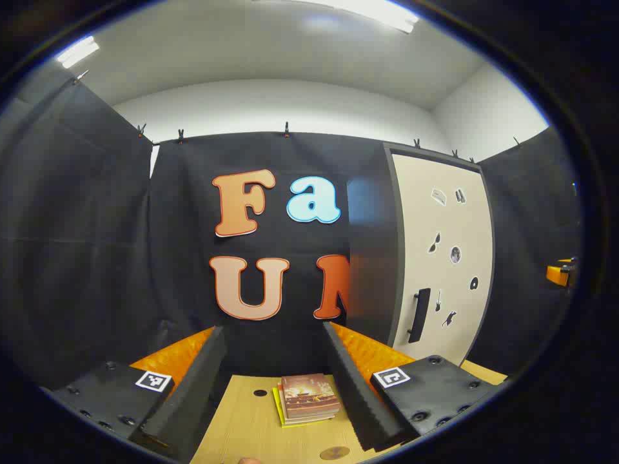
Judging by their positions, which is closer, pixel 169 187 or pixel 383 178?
pixel 383 178

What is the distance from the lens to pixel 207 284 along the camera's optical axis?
2.667 feet

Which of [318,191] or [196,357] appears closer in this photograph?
[196,357]

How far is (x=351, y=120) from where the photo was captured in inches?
56.16

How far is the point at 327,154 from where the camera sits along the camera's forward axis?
0.99 m

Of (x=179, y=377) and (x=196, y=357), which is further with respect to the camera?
(x=196, y=357)

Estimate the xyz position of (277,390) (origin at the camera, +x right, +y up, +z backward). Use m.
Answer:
(-0.090, -0.774, -0.632)

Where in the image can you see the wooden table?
[245, 425]

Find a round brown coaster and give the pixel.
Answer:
(334,453)

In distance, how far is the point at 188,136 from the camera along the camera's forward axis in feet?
3.02

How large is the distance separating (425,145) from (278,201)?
1550 mm

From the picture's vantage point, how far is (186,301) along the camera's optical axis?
2.530 ft

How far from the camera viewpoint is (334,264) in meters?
0.87

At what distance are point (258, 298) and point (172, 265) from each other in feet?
1.42

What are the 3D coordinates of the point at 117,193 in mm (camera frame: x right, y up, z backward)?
(-718, 179, -514)

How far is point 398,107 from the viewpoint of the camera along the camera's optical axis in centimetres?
159.6

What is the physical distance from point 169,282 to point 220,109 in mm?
1486

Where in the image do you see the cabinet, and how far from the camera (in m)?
(442, 258), 0.396 m

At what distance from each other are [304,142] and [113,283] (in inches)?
43.92

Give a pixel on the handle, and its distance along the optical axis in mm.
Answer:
(419, 314), 356 mm

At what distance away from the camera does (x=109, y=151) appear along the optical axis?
43.5cm
